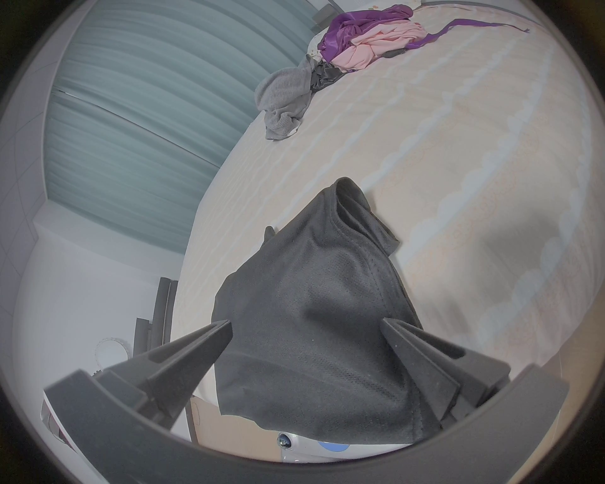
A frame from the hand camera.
> how far past the spot at <379, 285> is the spot at <255, 146>, depth-wise
Tell me briefly.
It's 44.9 centimetres farther away.
> What is the true 3D distance from the spot at <206, 192> to the spot at <345, 296>? Tell me briefly.
About 149.1 centimetres.
> Please report the distance between the lens and the spot at <398, 327>. Tell me briefly.
Maybe 7.4 centimetres.
> The spot at <395, 210> is how far from the camera? Tell me briefly.
It's roughly 12.5 centimetres from the lens.
